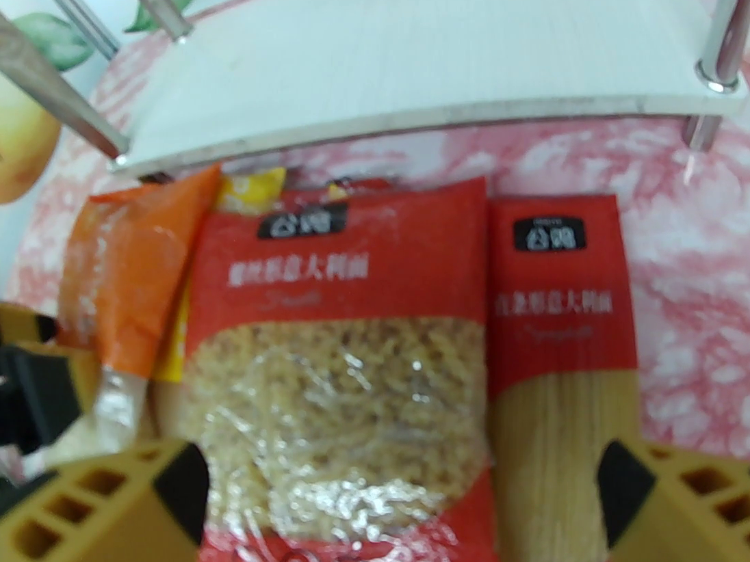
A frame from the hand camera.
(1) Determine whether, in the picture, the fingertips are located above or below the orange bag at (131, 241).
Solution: In the picture, the fingertips are below the orange bag at (131, 241).
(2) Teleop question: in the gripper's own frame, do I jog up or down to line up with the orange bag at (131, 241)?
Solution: For pointing at the orange bag at (131, 241), the required vertical shift in the gripper frame is down.
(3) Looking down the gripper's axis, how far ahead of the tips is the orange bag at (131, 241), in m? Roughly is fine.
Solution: That'd be 0.17 m.
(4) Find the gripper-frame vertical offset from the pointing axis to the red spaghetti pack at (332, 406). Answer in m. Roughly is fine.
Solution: For the arm to point straight at the red spaghetti pack at (332, 406), its up/down shift in the tool frame is 0.06 m down.
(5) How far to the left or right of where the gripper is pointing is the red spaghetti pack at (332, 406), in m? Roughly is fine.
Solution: 0.03 m left to line up with the red spaghetti pack at (332, 406).
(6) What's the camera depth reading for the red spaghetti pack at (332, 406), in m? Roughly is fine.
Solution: 0.19 m, roughly.
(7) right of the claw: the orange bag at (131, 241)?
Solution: nope
